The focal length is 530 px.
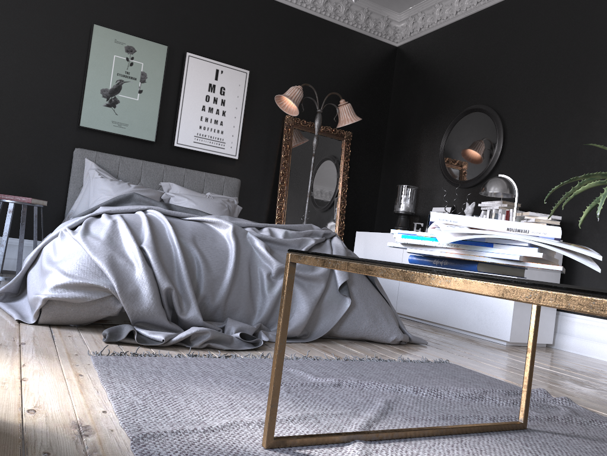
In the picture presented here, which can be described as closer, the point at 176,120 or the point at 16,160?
the point at 16,160

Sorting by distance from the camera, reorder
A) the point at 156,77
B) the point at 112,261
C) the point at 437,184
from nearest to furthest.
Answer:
the point at 112,261 → the point at 156,77 → the point at 437,184

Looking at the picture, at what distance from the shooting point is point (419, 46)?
685cm

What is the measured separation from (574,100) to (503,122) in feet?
2.57

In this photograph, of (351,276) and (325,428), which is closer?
(325,428)

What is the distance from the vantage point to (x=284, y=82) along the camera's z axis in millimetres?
6465

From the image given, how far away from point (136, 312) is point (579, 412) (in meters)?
2.19

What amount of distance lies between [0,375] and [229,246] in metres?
1.67

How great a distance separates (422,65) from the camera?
675 centimetres

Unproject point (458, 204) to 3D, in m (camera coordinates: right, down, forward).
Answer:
(1.74, -0.38, 5.89)

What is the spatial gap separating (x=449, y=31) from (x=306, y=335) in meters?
4.67

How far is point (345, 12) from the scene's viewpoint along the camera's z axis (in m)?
6.78

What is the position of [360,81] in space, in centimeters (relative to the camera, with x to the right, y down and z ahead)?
(76, -209, 700)

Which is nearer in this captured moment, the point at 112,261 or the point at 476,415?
the point at 476,415

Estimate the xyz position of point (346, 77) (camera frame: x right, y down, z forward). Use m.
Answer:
(0.56, -2.11, 6.89)

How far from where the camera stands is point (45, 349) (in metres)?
2.28

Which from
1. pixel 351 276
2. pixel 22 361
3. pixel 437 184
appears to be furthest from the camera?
pixel 437 184

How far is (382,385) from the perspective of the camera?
7.56 ft

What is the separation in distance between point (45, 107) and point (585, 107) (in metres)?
5.11

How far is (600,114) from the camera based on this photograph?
456cm

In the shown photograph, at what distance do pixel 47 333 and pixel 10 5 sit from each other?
156 inches

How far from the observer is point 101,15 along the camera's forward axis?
5.43 m

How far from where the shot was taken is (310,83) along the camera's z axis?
6.64 metres
